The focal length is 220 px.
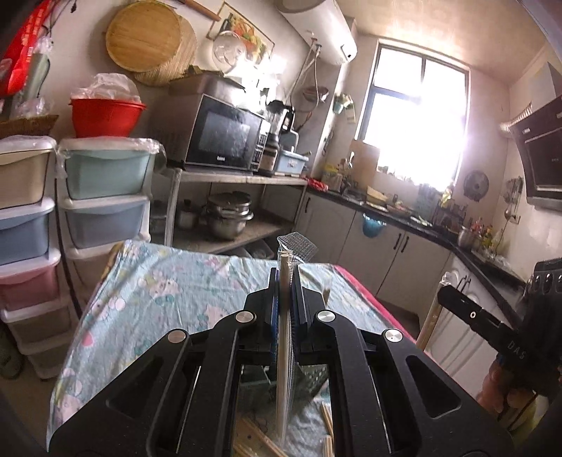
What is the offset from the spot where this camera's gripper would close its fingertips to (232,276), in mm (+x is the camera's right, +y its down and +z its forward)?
(-131, 109, 445)

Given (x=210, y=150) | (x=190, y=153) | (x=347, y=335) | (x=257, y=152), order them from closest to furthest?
(x=347, y=335) < (x=190, y=153) < (x=210, y=150) < (x=257, y=152)

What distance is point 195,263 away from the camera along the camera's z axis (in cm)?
58.1

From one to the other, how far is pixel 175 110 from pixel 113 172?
1.176 feet

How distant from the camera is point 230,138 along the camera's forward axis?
2.728 feet

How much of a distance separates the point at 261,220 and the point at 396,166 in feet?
4.70

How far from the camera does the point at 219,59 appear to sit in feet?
2.99

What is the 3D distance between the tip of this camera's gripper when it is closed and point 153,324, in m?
0.35

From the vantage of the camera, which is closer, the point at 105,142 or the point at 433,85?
the point at 105,142

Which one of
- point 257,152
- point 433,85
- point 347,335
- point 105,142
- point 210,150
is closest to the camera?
point 347,335

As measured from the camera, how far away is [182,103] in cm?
66.0

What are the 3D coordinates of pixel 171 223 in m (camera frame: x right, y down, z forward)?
(-0.382, -0.005, 0.696)

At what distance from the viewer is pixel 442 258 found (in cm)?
126.4

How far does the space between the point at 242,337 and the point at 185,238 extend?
100.1 centimetres

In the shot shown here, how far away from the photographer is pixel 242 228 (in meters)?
1.14

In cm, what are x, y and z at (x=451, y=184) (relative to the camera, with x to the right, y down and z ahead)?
(165.2, -38.9, 158.5)

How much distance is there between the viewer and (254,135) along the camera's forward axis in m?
0.96

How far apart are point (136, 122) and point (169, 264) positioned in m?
0.48

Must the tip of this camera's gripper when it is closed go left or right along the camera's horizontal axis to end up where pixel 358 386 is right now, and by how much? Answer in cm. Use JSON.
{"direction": "right", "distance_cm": 2.3}

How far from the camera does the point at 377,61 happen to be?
1.76 meters

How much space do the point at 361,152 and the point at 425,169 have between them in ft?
2.27

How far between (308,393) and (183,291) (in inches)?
13.79

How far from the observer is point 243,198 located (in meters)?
1.19

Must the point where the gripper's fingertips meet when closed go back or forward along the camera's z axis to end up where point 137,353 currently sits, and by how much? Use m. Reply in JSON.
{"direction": "forward", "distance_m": 0.127}

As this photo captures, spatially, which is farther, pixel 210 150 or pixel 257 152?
pixel 257 152

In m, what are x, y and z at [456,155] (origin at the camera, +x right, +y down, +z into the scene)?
(1.764, -0.684, 1.550)
